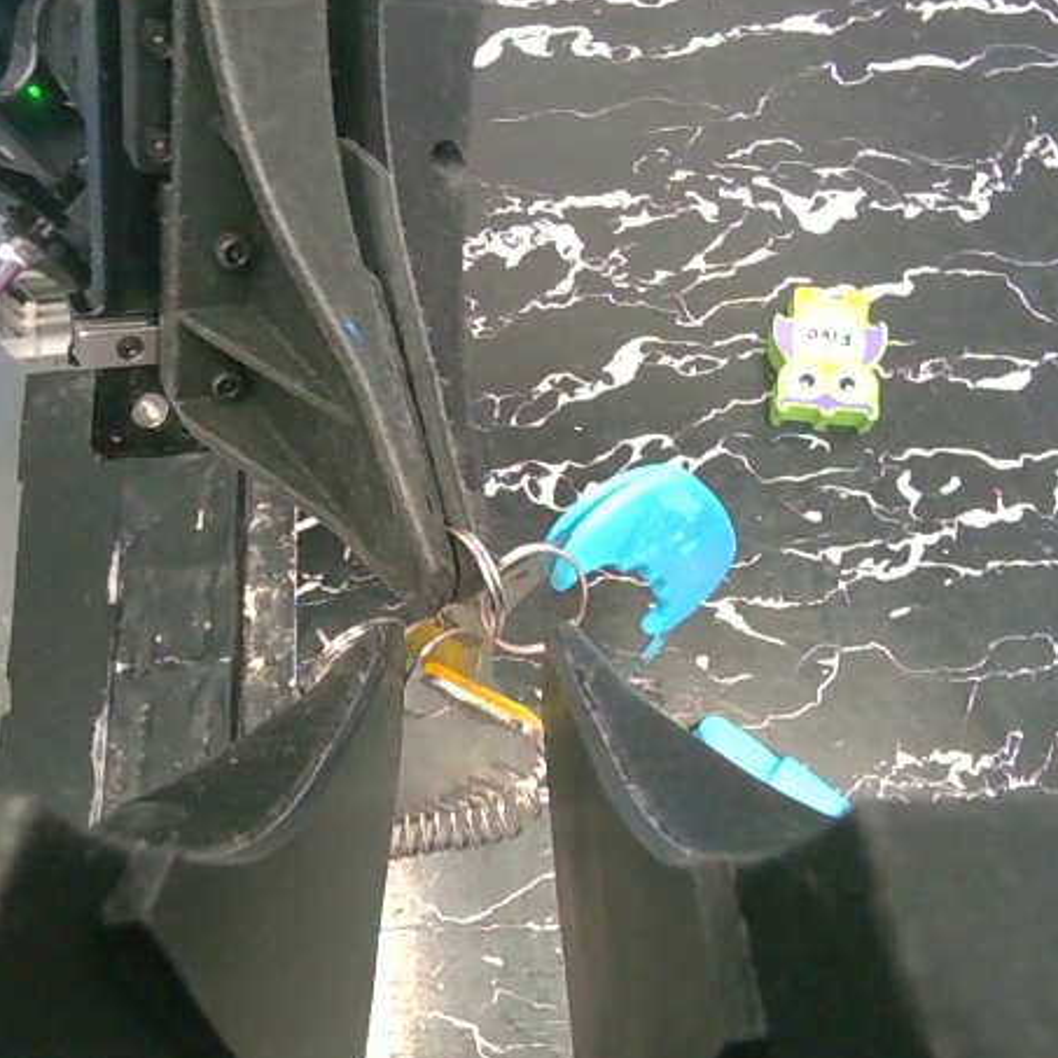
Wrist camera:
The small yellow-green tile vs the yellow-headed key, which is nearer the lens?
the yellow-headed key

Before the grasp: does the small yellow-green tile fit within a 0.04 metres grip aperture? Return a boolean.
false

